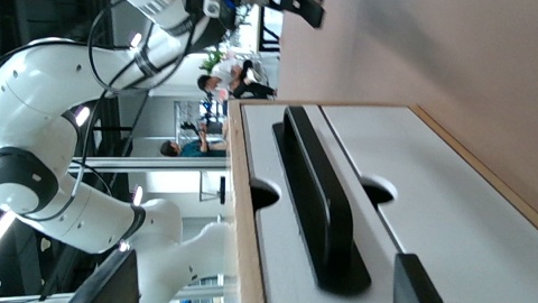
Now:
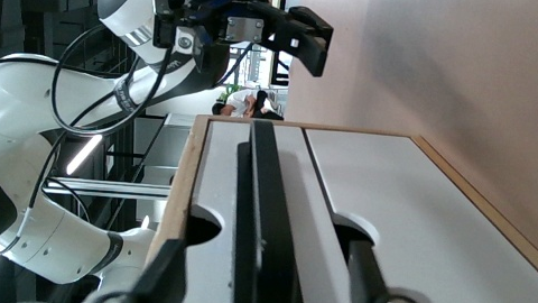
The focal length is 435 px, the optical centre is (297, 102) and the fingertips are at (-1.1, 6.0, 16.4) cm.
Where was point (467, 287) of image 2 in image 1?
[474, 235]
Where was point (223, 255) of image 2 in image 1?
[288, 213]
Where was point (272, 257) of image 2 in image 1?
[336, 208]
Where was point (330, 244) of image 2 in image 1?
[362, 199]
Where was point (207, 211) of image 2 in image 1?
[264, 182]
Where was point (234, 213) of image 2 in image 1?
[286, 182]
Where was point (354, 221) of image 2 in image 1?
[377, 182]
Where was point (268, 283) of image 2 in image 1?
[336, 227]
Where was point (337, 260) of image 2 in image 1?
[370, 211]
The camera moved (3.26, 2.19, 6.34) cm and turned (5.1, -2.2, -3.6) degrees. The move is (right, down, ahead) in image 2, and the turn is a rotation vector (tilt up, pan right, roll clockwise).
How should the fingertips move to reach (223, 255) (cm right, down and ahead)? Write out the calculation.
Match in image 1: (288, 213)
Lens distortion: small
With the camera's turn undone = (288, 213) rotated by (-5.1, 2.2, 3.6) degrees = (296, 255)
Parallax in x = 296 − 223 = 73 px
Pixels from centre = 296 − 297 = -1 px
Depth = (focal length × move right − pixels from centre × move ahead) ÷ parallax = (435 × 3.26 − (-1) × 6.34) ÷ 73 = (1418.1 − (-6.34)) ÷ 73 = 1424.44 ÷ 73 = 19.5 cm
Right of the camera = (x − centre x) × depth ÷ focal length = (223 − 297) × 19.5 ÷ 435 = -3.3 cm
Down from the camera = (y − centre y) × depth ÷ focal length = (255 − 102) × 19.5 ÷ 435 = 6.9 cm
From the fingertips = (right, down, depth) − fingertips = (-3.3, 6.9, 19.5) − (-1.1, 6.0, 16.4) = (-2.2, 0.9, 3.1) cm
Is that point where the fingertips would close? no
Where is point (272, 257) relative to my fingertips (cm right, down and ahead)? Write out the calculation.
Match in image 1: (336, 208)
Lens distortion: small
With the camera's turn undone = (336, 208) rotated by (-5.1, 2.2, 3.6) degrees = (346, 253)
Parallax in x = 346 − 272 = 74 px
Pixels from centre = 346 − 297 = 49 px
Depth = (focal length × move right − pixels from centre × move ahead) ÷ parallax = (435 × 3.26 − 49 × 6.34) ÷ 74 = (1418.1 − 310.66) ÷ 74 = 1107.44 ÷ 74 = 15.0 cm
Right of the camera = (x − centre x) × depth ÷ focal length = (272 − 297) × 15.0 ÷ 435 = -0.9 cm
Down from the camera = (y − centre y) × depth ÷ focal length = (257 − 102) × 15.0 ÷ 435 = 5.3 cm
From the fingertips = (right, down, depth) − fingertips = (-0.9, 5.3, 15.0) − (-1.1, 6.0, 16.4) = (0.2, -0.7, -1.4) cm
Is that point where the fingertips would close? yes
